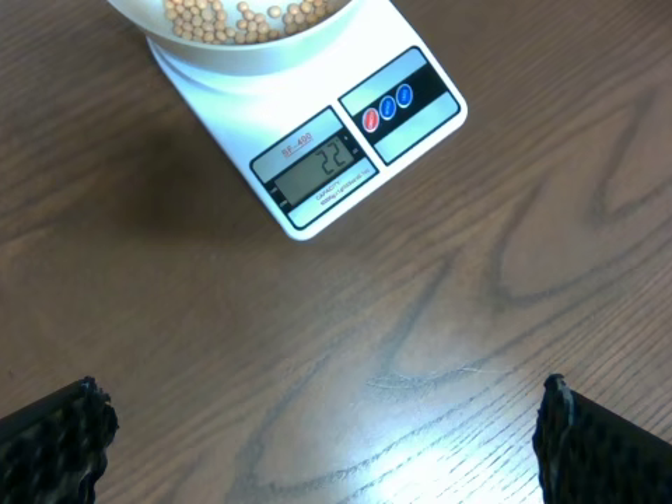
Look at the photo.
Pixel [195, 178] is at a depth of 12.1 in.
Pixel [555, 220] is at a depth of 12.6 in.
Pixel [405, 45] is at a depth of 12.1 in.
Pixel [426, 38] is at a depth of 13.0 in.
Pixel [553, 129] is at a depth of 12.9 in.
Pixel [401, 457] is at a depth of 11.5 in.
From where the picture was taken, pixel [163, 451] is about 11.2 in away.
